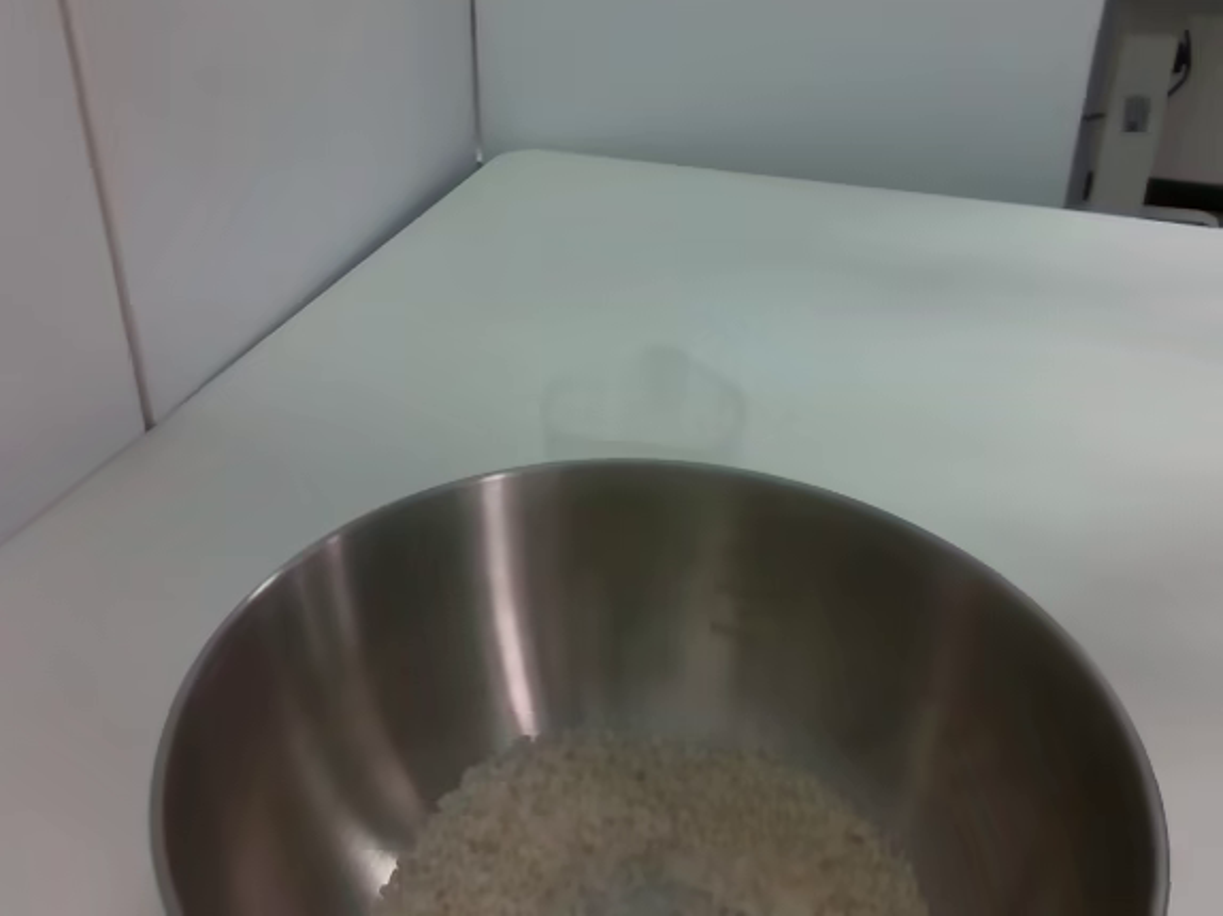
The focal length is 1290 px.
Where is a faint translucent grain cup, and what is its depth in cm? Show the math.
Pixel: (642, 412)
Edge pixels: (544, 400), (744, 403)
Size in the image = sqrt((744 - 544)^2 + (403 - 400)^2) = 200 px
Actual size: about 9.2 cm
Distance from the camera = focal length * actual size / size in the image = 1290 * 9.2 / 200 = 59.3 cm
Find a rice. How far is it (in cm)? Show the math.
Pixel: (659, 831)
Edge pixels: (425, 823), (870, 823)
Size in the image = 870 - 425 = 445 px
Actual size: about 12.8 cm
Distance from the camera = focal length * actual size / size in the image = 1290 * 12.8 / 445 = 37.1 cm
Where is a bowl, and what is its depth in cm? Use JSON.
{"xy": [501, 620], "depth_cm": 40.9}
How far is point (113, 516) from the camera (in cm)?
53.1
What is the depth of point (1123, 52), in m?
1.552
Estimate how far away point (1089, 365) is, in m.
0.611
